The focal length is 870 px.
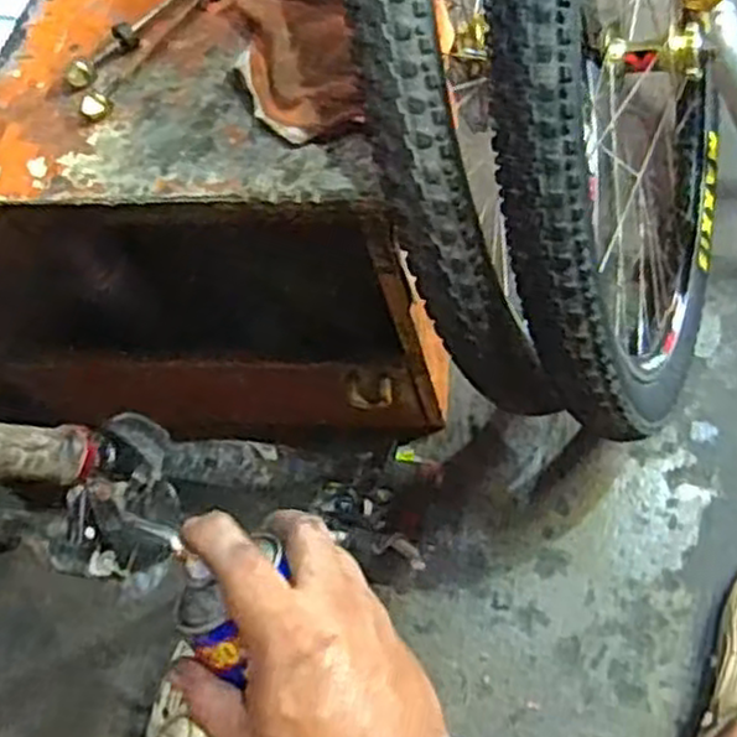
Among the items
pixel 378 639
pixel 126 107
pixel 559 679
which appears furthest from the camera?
pixel 559 679

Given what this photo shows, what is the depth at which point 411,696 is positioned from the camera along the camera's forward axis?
0.45m

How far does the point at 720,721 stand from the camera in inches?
29.66

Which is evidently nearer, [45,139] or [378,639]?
[378,639]

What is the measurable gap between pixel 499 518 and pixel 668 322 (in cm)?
26.6

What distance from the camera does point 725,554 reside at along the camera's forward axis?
0.87m

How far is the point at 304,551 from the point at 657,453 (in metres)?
0.56

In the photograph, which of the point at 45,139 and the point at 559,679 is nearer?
the point at 45,139

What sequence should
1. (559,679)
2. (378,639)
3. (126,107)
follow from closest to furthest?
(378,639) → (126,107) → (559,679)

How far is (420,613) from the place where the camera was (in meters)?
0.90

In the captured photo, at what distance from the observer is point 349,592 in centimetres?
46.7

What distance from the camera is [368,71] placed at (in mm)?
473

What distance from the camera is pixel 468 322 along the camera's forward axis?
0.56m

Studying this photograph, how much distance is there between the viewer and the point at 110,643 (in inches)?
37.47

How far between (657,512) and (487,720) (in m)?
0.26

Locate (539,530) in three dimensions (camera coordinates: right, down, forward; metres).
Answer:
(0.178, 0.163, 0.915)

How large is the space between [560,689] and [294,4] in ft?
2.16

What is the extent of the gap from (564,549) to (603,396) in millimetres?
358

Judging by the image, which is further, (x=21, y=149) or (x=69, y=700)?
(x=69, y=700)

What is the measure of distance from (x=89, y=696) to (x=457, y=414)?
1.461 ft

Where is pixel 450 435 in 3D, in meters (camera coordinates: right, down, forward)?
(0.091, 0.069, 0.962)

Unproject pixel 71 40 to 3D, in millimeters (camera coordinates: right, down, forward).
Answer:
(-209, -234, 620)

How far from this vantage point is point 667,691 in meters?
0.84
